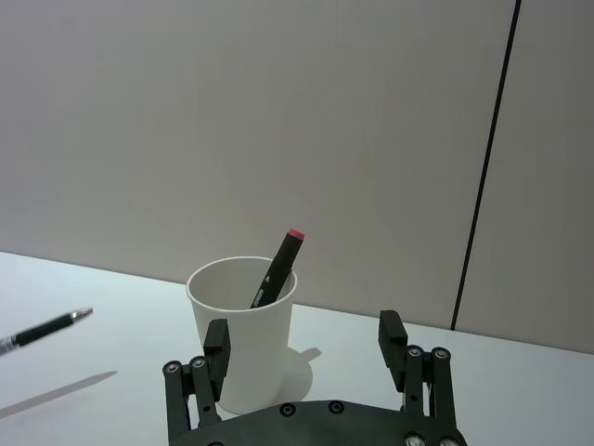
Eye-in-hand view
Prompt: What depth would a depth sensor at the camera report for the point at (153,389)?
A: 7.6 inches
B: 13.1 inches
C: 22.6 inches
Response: B

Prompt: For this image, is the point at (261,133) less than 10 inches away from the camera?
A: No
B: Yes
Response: A

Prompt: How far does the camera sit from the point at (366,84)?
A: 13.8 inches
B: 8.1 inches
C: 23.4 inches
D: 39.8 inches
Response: A

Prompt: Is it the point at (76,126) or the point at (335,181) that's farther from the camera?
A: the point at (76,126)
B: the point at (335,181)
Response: A

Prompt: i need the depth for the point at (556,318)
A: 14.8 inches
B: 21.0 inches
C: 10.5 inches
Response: A

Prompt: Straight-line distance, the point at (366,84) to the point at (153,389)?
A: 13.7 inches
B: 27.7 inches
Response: A

